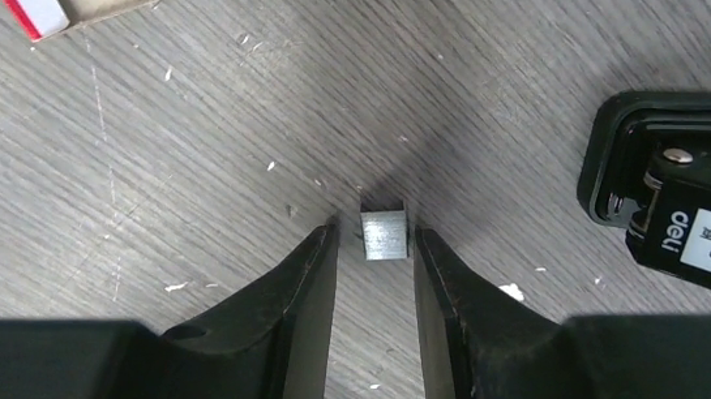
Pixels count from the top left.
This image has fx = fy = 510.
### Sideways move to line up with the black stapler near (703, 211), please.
Right by 2.6 inches

